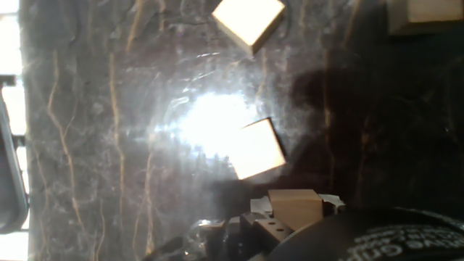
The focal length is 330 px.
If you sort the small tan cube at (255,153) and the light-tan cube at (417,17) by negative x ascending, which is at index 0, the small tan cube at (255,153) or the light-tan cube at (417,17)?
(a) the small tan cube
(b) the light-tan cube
b
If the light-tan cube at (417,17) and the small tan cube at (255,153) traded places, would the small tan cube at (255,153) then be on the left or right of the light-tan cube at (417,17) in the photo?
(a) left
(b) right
b
